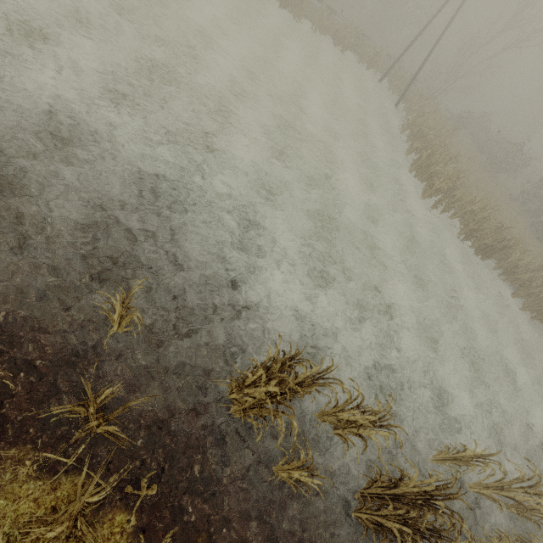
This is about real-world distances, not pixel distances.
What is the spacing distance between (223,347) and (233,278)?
5.29ft

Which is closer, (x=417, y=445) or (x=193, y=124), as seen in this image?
(x=417, y=445)

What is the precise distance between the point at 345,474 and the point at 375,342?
3.40m

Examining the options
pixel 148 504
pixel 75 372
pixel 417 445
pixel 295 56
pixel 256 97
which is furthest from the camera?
pixel 295 56

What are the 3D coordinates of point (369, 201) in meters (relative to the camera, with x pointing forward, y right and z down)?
(12.03, 4.34, -3.10)

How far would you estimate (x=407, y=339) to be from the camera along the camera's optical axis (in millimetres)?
8391

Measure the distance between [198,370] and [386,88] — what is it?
104ft

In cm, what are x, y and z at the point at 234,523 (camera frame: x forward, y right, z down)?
(392, -53, 365)

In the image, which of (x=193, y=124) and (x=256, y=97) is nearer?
(x=193, y=124)

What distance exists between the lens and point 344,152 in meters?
13.4

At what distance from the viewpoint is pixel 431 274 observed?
11.5 metres

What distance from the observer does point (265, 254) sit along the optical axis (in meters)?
7.12

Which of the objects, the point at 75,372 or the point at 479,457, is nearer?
the point at 75,372

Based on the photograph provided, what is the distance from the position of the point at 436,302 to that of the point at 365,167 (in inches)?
292

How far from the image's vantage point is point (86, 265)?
4.68 m

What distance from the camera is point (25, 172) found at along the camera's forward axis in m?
4.96

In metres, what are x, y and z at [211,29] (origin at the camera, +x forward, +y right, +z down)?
(12.96, -2.86, -11.56)

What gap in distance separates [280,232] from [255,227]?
83cm

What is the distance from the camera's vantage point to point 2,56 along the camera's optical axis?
237 inches

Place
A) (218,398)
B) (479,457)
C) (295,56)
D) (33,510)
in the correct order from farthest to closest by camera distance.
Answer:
(295,56) > (479,457) > (218,398) > (33,510)

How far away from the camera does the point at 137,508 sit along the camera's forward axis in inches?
137

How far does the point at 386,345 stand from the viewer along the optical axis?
7.74 m
